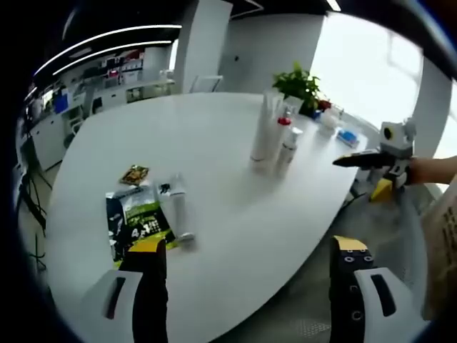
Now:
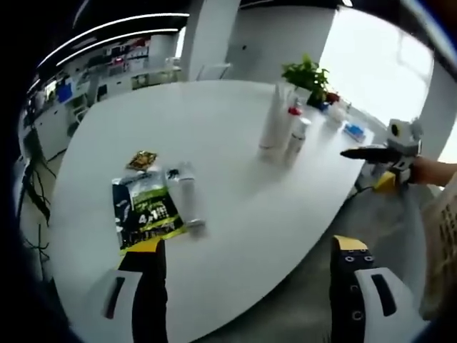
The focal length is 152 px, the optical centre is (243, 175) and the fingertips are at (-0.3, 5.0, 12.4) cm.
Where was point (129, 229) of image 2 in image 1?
[122, 242]
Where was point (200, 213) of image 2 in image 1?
[191, 226]
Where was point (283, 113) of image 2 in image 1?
[272, 124]
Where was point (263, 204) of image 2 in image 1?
[255, 216]
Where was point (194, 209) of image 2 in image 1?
[186, 222]
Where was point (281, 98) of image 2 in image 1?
[270, 109]
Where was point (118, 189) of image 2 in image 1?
[112, 202]
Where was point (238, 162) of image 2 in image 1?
[230, 175]
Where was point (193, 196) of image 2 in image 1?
[185, 210]
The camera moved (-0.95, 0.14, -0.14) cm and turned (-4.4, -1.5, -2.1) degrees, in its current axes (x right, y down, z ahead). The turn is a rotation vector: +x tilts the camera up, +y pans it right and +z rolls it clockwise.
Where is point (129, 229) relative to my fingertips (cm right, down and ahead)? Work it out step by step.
In image 1: (122, 242)
Lens distortion: too large to triangulate
Depth by eye: about 17.8 cm
Right of the camera: about -18.0 cm
Down from the camera: about 8.4 cm
Offset = (right, down, depth) - fingertips = (-18.0, 8.4, 17.8) - (-0.3, 5.0, 12.4) = (-17.7, 3.4, 5.4) cm
Between the fingers? no
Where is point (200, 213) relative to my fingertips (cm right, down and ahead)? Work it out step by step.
In image 1: (191, 226)
Lens distortion: small
Corrected for the turn = (191, 226) rotated by (4.4, 1.5, 2.1) degrees = (195, 211)
Disparity in x = 195 - 200 = -5 px, too small to triangulate
Depth by eye: about 23.4 cm
Right of the camera: about -7.0 cm
Down from the camera: about 6.1 cm
Offset = (right, down, depth) - fingertips = (-7.0, 6.1, 23.4) - (-0.3, 5.0, 12.4) = (-6.7, 1.1, 11.0) cm
Between the fingers? no
